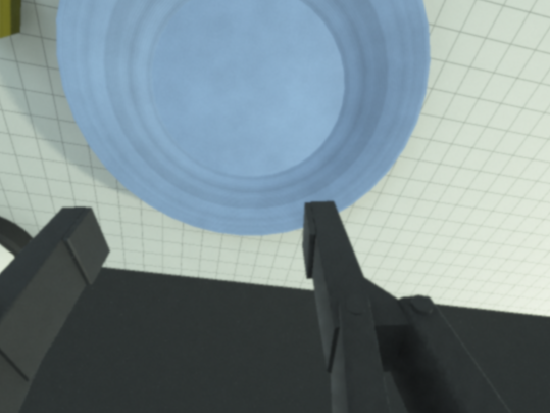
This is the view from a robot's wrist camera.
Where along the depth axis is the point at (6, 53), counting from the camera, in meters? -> 0.212 m or so.
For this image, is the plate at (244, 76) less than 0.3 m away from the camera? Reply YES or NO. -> YES.
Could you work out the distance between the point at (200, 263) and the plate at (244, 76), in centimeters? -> The distance is about 20.6 cm.
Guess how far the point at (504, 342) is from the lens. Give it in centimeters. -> It's roughly 219.5 cm from the lens.
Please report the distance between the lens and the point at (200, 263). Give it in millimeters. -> Estimated at 346 mm.
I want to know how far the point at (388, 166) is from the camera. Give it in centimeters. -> 24.9 cm.
